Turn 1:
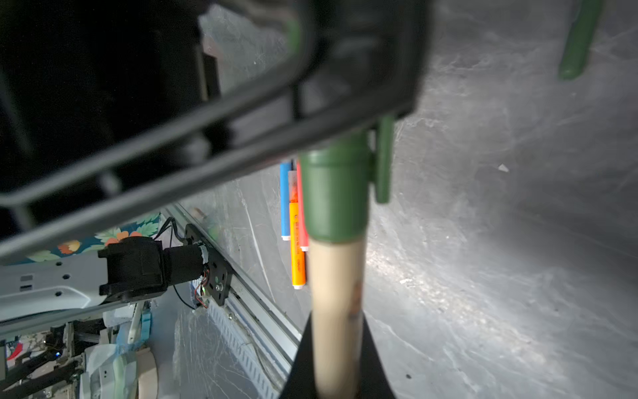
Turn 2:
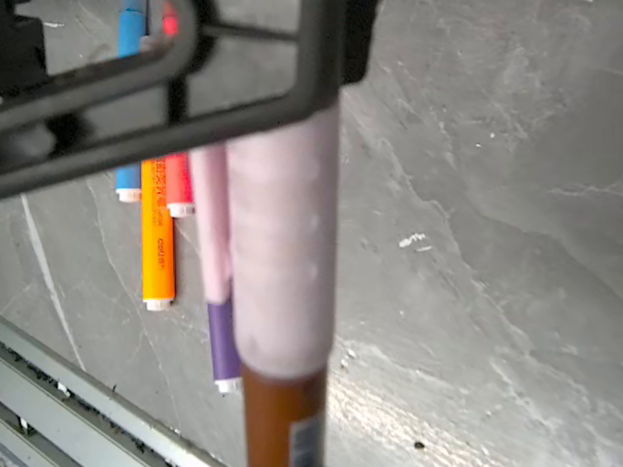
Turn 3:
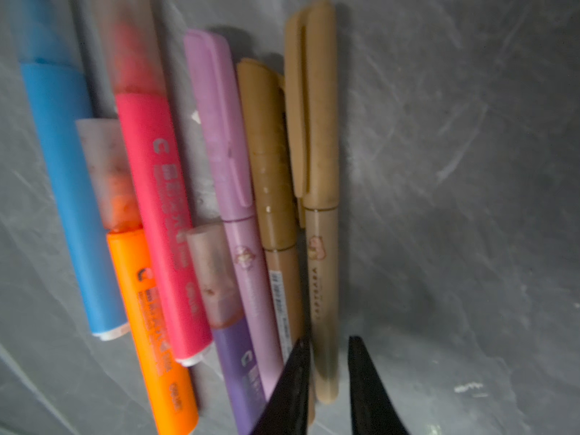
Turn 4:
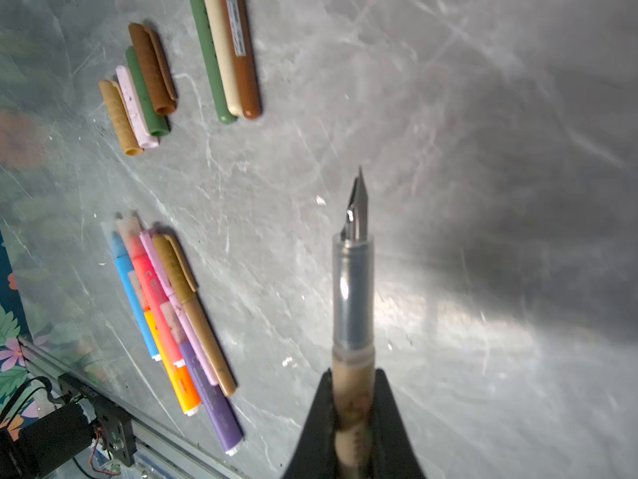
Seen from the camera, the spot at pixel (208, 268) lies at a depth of 22.6 centimetres.
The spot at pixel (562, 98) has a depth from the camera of 8.8 centimetres.
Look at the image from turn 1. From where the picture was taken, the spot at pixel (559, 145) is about 14.1 centimetres away.
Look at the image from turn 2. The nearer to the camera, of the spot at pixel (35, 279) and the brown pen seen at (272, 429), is the brown pen seen at (272, 429).
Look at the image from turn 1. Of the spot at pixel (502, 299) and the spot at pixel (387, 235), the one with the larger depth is the spot at pixel (387, 235).
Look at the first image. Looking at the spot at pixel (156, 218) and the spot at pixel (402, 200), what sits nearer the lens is the spot at pixel (402, 200).
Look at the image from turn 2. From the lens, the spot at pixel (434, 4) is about 26.3 centimetres away.
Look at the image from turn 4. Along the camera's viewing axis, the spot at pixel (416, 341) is 14.0 centimetres out.
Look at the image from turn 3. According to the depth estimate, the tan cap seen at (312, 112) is 7.3 centimetres from the camera.
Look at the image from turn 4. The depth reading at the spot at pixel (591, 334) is 9.7 centimetres.
